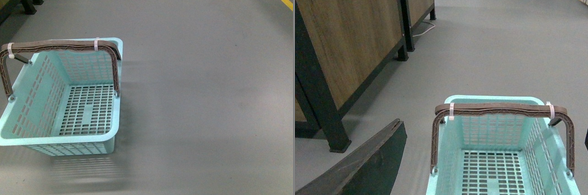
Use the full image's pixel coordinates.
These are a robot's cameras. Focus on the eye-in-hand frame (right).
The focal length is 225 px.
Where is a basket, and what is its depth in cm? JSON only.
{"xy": [542, 150], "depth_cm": 56.2}
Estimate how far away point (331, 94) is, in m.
0.664
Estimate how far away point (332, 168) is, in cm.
6.7
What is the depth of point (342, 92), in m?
0.716
